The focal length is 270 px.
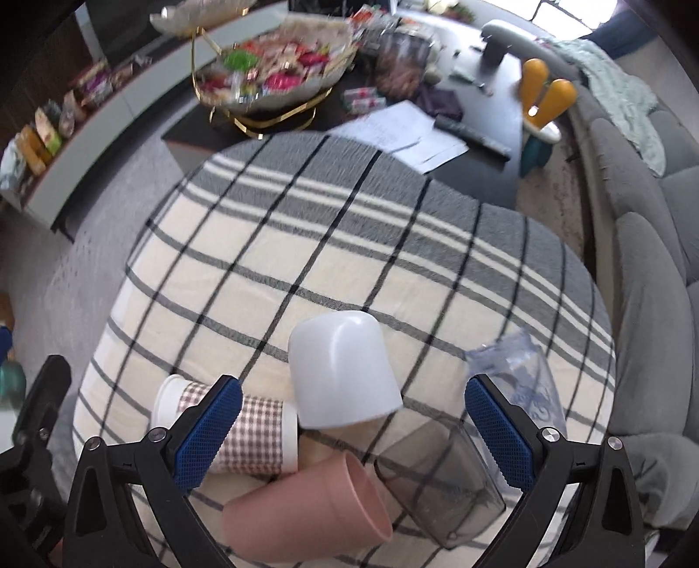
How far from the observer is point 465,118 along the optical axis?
16.69 inches

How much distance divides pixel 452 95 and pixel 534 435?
61.9cm

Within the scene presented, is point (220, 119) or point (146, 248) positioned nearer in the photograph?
point (146, 248)

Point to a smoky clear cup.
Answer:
(441,476)

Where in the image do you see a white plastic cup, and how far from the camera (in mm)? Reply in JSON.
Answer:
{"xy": [343, 369], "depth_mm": 144}

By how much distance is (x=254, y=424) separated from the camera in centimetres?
14.1

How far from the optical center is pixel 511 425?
71 mm

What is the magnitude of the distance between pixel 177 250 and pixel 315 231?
0.456 ft

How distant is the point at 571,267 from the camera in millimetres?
237

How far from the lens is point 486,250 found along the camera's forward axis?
0.235m

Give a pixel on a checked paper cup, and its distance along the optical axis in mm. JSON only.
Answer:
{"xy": [245, 430], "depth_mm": 137}

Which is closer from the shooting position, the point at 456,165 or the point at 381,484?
the point at 381,484

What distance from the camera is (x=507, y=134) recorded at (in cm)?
42.9

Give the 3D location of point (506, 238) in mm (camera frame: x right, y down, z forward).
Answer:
(157, -64, 240)

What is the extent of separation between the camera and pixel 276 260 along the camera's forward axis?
222 millimetres

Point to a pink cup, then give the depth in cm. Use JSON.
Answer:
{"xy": [305, 509], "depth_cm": 11.9}

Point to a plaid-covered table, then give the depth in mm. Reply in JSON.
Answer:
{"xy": [305, 244], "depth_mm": 227}

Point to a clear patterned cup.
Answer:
[522, 375]

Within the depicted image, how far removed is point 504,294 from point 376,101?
0.409 meters

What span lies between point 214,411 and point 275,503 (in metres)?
0.095

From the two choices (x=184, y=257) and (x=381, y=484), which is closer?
(x=381, y=484)

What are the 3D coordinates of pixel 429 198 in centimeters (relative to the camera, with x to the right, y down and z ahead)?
(7.5, -10.1, 24.7)

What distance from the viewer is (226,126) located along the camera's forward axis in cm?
38.2
